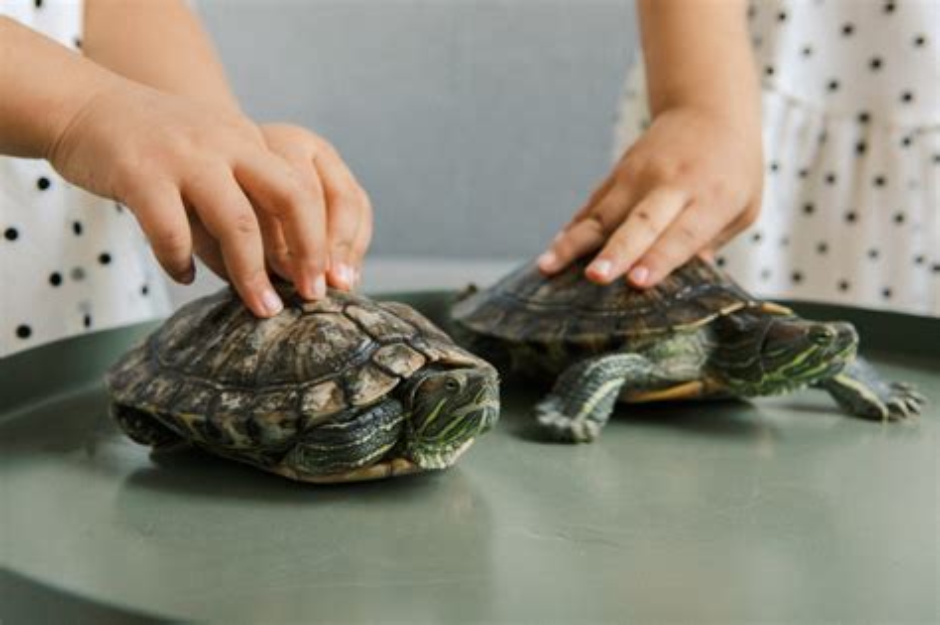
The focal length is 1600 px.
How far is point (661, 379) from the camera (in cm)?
62.3
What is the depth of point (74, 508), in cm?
50.2
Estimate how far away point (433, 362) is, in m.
0.552
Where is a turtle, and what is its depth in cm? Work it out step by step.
Position in the image: (661, 346)
Endpoints: (455, 322), (923, 397)
Span in the image = sqrt((923 - 455)^2 + (397 - 322)^2) = 474 px
True span ≈ 19.0 cm
Distance from the camera = focal length * true span / span in the image = 1600 * 19.0 / 474 = 64.1 cm
